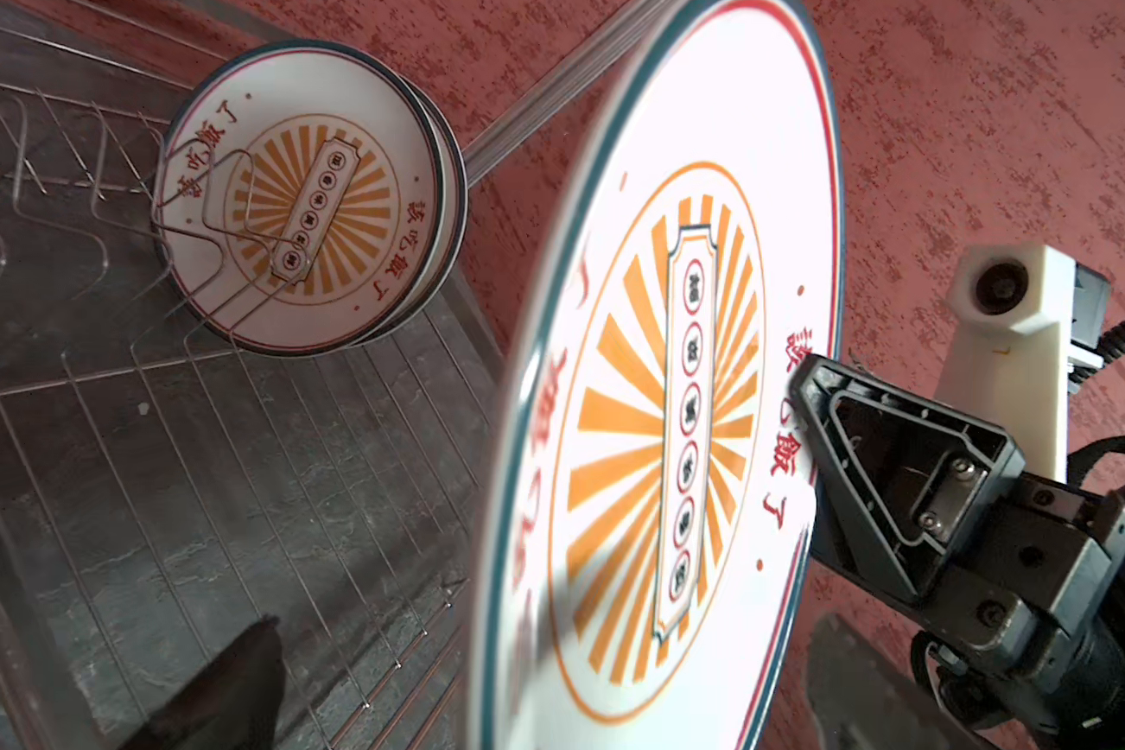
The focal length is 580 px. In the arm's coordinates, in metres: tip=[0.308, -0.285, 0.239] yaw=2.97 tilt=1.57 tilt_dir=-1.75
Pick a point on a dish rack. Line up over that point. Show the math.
Dish rack: pixel (35, 487)
Where the gripper would land: (539, 654)
Offset right in the image ≈ -0.067 m
Offset up in the image ≈ 0.135 m
Image right, in the arm's axes = (cos(yaw), sin(yaw)) = (cos(2.97), sin(2.97)) = (-0.985, 0.171)
Image up, in the arm's axes = (-sin(yaw), cos(yaw)) = (-0.171, -0.985)
Move = offset right × image right + offset up × image up = -0.067 × (-0.985, 0.171) + 0.135 × (-0.171, -0.985) = (0.043, -0.144) m
Target = tip + move = (0.308, -0.285) + (0.043, -0.144) = (0.351, -0.429) m
Length of the move = √(0.043² + (-0.144)²) = 0.150 m
Lined up before moving (within 0.02 m)? 0.150 ≥ 0.02, so no
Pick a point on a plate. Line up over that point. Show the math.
Plate: pixel (301, 193)
Where the gripper would land: (539, 654)
Offset right in the image ≈ -0.083 m
Offset up in the image ≈ 0.295 m
Image right, in the arm's axes = (cos(yaw), sin(yaw)) = (cos(2.97), sin(2.97)) = (-0.985, 0.171)
Image up, in the arm's axes = (-sin(yaw), cos(yaw)) = (-0.171, -0.985)
Move = offset right × image right + offset up × image up = -0.083 × (-0.985, 0.171) + 0.295 × (-0.171, -0.985) = (0.031, -0.305) m
Target = tip + move = (0.308, -0.285) + (0.031, -0.305) = (0.339, -0.590) m
Length of the move = √(0.031² + (-0.305)²) = 0.307 m
Lined up before moving (within 0.02 m)? 0.307 ≥ 0.02, so no
